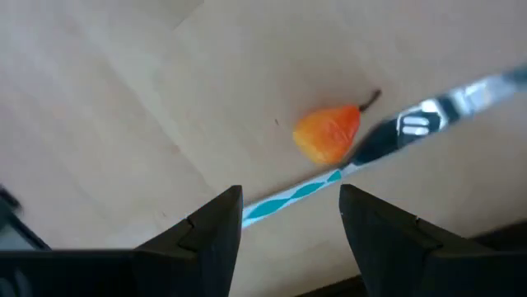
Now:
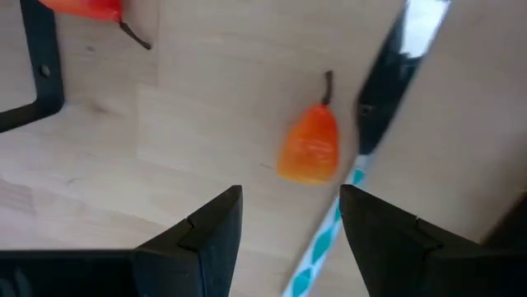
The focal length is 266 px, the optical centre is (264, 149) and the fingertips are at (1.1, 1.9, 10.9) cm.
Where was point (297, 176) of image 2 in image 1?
[310, 146]
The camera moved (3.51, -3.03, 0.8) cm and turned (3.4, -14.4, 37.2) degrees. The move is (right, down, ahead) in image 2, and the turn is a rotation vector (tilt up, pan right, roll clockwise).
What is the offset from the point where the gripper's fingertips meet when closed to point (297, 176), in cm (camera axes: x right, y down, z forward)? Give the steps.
Match in image 1: (310, 146)
Lens distortion: small
With the camera's turn undone = (310, 146) rotated by (-3.4, 14.4, -37.2) degrees = (371, 110)
Disparity in x = 371 − 297 = 74 px
Pixels from centre = 371 − 264 = 107 px
Depth = (focal length × move right − pixels from centre × move ahead) ÷ disparity = (266 × 3.51 − 107 × 0.8) ÷ 74 = (933.66 − 85.6) ÷ 74 = 848.06 ÷ 74 = 11.5 cm
Right of the camera = (x − centre x) × depth ÷ focal length = (297 − 264) × 11.5 ÷ 266 = 1.4 cm
Down from the camera = (y − centre y) × depth ÷ focal length = (176 − 149) × 11.5 ÷ 266 = 1.2 cm
From the fingertips = (right, down, depth) − fingertips = (1.4, 1.2, 11.5) − (1.1, 1.9, 10.9) = (0.3, -0.7, 0.6) cm
Is that point where the fingertips would close? maybe
